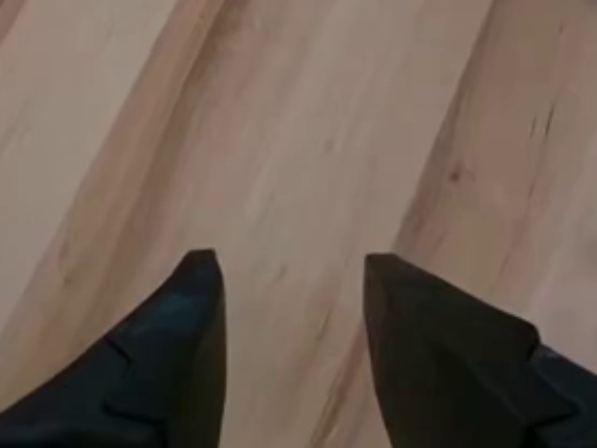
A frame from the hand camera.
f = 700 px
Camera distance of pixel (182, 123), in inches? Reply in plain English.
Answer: Looking through the camera, pixel (182, 123) is about 8.4 in away.
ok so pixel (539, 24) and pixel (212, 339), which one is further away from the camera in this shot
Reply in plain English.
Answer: Measured from the camera, the farther of pixel (539, 24) and pixel (212, 339) is pixel (539, 24).
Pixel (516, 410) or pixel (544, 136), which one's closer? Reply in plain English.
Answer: Checking pixel (544, 136) against pixel (516, 410), the one with less depth is pixel (516, 410).
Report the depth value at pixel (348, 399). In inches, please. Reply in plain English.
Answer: The distance between the camera and pixel (348, 399) comes out to 8.2 in.
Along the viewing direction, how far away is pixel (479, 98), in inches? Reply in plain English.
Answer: Seen from the camera, pixel (479, 98) lies at a depth of 8.9 in.
